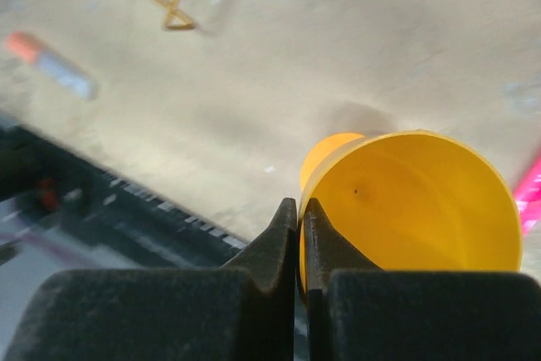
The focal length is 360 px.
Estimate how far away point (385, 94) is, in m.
0.30
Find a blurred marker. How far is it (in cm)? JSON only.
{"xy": [49, 65], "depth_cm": 40.3}
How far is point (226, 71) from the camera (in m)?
0.35
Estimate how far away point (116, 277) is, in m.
0.03
